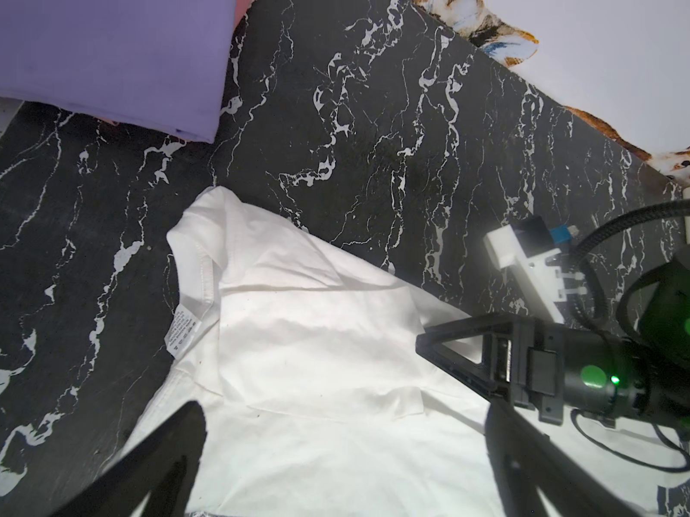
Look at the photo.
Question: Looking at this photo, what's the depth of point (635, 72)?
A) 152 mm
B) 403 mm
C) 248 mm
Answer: B

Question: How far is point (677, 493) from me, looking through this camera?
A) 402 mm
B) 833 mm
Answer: A

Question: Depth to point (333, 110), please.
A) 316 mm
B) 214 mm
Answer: A

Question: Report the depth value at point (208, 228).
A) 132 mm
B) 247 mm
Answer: B

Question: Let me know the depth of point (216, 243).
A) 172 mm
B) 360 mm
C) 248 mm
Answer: C

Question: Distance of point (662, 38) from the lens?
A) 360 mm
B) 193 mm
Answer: A

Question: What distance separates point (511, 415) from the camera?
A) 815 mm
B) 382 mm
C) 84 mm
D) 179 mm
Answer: C

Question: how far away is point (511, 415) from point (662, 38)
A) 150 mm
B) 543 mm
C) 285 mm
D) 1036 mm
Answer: B

